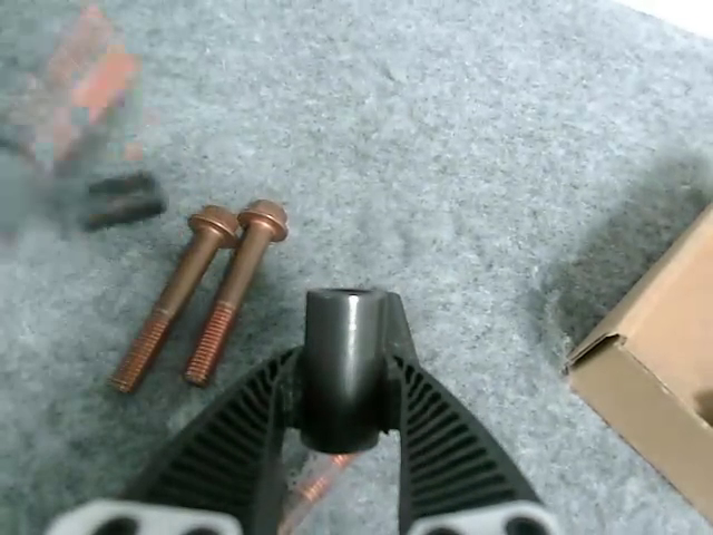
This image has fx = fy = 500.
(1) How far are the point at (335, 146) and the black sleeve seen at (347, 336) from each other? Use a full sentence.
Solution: A string stretched from the point at (335, 146) to the black sleeve seen at (347, 336) would measure 5.5 inches.
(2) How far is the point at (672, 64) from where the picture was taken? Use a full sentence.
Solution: The depth at the point at (672, 64) is 12.1 inches.
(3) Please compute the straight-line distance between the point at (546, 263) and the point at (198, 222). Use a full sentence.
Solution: The distance from the point at (546, 263) to the point at (198, 222) is 5.6 inches.
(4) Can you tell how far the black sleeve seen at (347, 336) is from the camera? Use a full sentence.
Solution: The black sleeve seen at (347, 336) sits 4.4 inches from the camera.
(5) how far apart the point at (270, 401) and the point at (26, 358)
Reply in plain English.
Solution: Straight-line distance, the point at (270, 401) to the point at (26, 358): 4.4 inches.
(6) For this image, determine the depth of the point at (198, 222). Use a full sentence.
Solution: The estimated depth of the point at (198, 222) from the camera is 7.3 inches.
